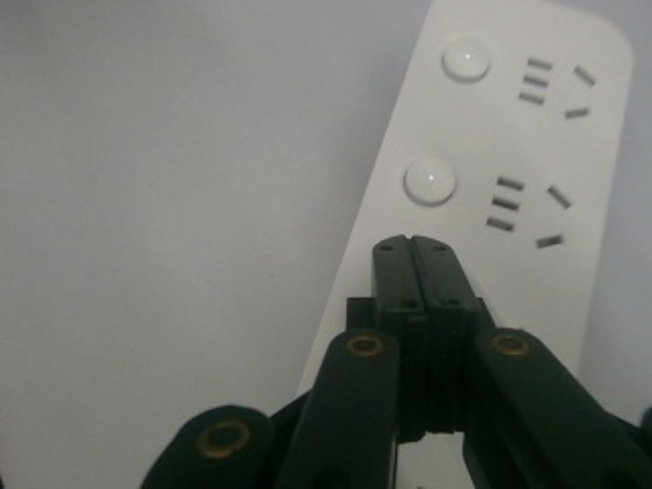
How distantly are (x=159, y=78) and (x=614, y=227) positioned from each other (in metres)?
0.178

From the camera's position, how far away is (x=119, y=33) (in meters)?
0.181

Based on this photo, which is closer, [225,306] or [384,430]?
[384,430]

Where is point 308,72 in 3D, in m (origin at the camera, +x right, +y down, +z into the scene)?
(-0.006, -0.067, 0.173)

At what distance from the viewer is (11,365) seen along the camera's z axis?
148mm

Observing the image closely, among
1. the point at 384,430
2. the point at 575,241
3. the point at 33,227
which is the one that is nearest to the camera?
the point at 384,430

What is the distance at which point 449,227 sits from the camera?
12.1cm

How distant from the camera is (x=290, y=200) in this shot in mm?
159

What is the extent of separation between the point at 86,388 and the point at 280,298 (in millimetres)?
66

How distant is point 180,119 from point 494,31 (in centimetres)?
11.4

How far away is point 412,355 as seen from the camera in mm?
72

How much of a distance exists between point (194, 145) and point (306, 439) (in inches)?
5.38

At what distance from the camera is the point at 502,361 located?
0.208 ft

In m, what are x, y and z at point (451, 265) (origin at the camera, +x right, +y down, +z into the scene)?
(0.024, 0.004, 0.082)

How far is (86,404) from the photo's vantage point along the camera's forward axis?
0.472ft

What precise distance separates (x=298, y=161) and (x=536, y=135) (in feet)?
0.265

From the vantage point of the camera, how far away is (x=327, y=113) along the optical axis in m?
0.167

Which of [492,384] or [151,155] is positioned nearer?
[492,384]

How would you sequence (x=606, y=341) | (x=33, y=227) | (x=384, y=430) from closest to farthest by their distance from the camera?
1. (x=384, y=430)
2. (x=606, y=341)
3. (x=33, y=227)

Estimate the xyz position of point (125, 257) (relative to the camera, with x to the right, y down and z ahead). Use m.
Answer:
(-0.068, 0.004, 0.156)

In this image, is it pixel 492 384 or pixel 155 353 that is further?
pixel 155 353

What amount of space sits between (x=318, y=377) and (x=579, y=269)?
8.7 cm

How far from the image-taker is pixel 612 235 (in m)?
0.149
